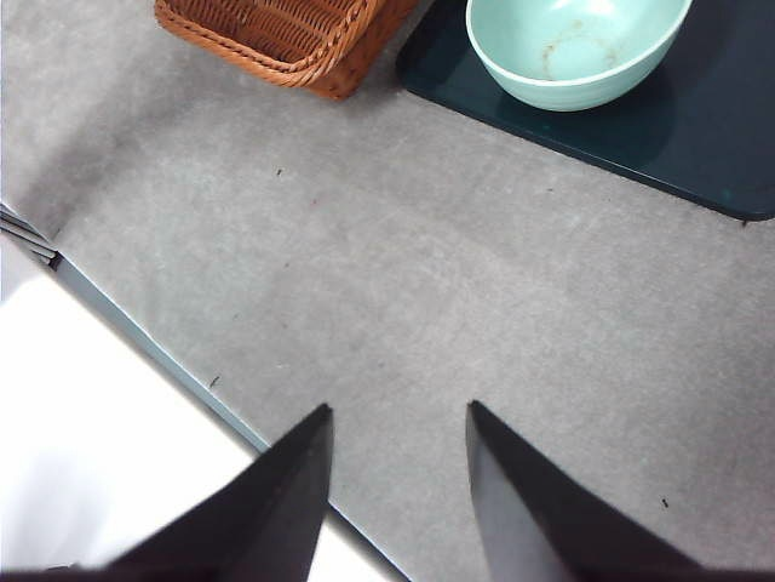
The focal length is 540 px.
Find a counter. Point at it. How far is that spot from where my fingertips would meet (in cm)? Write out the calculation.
Where the fingertips would meet: pixel (401, 420), depth ~ 12.3 cm
Counter: pixel (400, 303), depth ~ 33.9 cm
Ahead = object depth - fingertip depth = 33.9 - 12.3 = 21.6 cm
Right of the fingertips ~ 0.1 cm
Down from the fingertips ~ -2.1 cm
Distance = sqrt(ahead**2 + right**2 + down**2) = sqrt(21.6**2 + 0.1**2 + (-2.1)**2) = 21.7 cm
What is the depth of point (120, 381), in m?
0.40
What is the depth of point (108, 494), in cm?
36.5
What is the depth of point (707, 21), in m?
0.33
